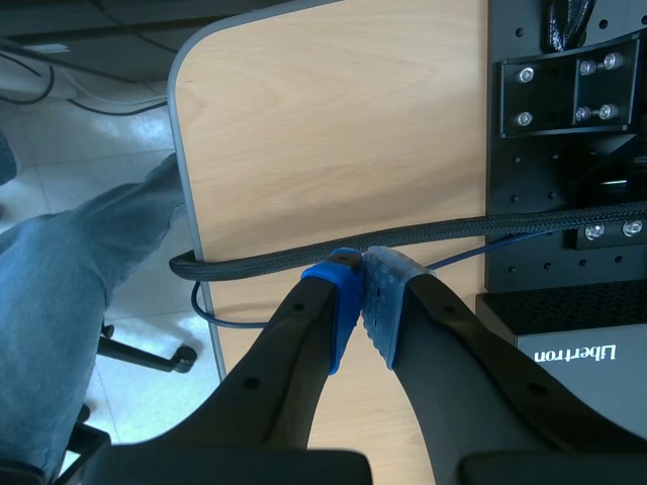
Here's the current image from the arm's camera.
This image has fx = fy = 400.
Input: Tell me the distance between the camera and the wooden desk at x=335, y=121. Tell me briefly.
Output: Estimated at 30.8 centimeters.
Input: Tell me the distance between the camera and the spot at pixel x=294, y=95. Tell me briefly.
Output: Estimated at 30.2 centimeters.
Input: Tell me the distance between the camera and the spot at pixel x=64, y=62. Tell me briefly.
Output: Estimated at 69.6 centimeters.
